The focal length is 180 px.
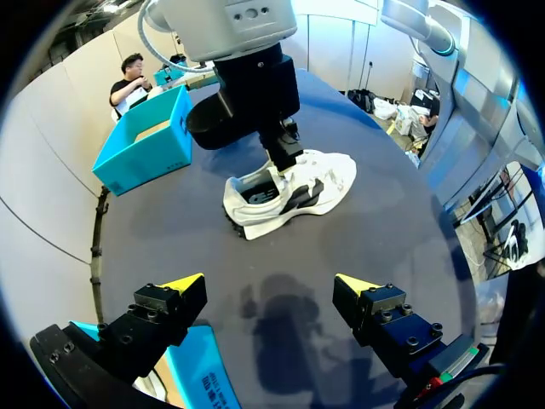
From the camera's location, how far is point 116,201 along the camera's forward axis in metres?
0.426

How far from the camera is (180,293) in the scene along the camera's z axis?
76 millimetres

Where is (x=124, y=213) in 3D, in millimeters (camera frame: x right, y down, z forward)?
(-426, 14, 398)

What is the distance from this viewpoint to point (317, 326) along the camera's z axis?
9.94 inches

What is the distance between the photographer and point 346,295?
0.292ft

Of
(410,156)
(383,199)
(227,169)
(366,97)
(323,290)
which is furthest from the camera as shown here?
(366,97)

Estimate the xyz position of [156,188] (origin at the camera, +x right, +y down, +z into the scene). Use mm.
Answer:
(-322, -56, 431)

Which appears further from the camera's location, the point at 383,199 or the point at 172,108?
the point at 172,108

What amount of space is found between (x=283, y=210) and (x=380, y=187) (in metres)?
0.264

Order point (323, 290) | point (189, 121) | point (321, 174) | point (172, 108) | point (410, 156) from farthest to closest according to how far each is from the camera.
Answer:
1. point (410, 156)
2. point (172, 108)
3. point (321, 174)
4. point (323, 290)
5. point (189, 121)

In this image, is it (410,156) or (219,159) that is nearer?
(219,159)

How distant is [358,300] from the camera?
2.93 inches

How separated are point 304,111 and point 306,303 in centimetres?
58.5

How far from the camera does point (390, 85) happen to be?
1.774 m

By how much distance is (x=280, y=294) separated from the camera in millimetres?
288

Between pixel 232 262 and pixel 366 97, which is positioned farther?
pixel 366 97

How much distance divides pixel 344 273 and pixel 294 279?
94 mm

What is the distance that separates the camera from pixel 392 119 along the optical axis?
1805 mm

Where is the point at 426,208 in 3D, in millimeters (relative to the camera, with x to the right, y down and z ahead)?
(408, -1, 343)

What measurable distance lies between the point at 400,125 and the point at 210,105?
2.384 m

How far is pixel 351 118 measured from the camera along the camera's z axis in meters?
0.533

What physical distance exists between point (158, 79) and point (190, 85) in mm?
499

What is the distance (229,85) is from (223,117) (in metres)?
0.031
